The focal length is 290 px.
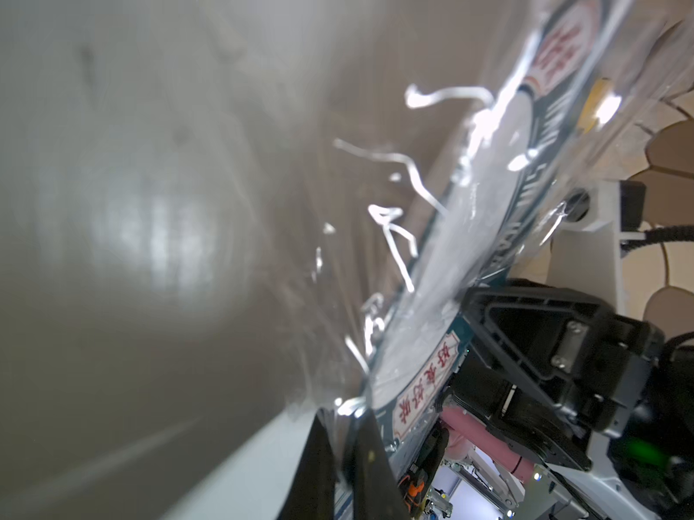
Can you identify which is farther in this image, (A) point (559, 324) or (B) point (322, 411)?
(A) point (559, 324)

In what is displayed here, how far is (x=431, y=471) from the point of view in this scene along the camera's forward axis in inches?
26.61

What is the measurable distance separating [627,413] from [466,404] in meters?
0.21

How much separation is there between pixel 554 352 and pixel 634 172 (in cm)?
49.8

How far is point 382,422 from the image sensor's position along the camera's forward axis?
0.15 meters

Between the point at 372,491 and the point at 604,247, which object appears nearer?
the point at 372,491

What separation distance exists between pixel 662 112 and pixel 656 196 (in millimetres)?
120

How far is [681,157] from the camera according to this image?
454 mm

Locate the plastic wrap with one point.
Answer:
(393, 226)

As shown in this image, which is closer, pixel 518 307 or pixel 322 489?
pixel 322 489

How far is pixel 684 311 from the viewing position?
47.7 cm

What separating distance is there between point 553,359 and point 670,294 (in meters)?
0.50

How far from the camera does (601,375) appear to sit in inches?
6.90

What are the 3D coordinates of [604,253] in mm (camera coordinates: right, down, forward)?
(177, -4, 201)

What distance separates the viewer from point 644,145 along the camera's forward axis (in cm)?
47.6

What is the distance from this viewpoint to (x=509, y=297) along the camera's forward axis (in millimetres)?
186

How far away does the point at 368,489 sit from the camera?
0.06 m

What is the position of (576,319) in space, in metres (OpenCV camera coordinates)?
(0.143, 0.035, 0.183)
